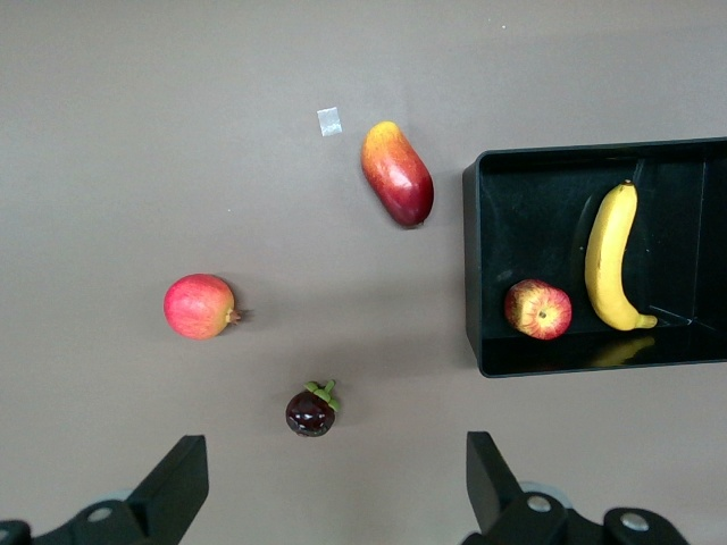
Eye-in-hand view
Prompt: Is the gap between the camera and the spot at (17, 384) smaller than 100 cm?
Response: Yep

Prompt: How much farther into the scene does the spot at (679, 405) lie than the spot at (224, 290)?
Response: 8.0 cm

Prompt: If you stretched a string from the spot at (38, 189) straight to the spot at (224, 290), how long would it be?
Response: 26.1 cm

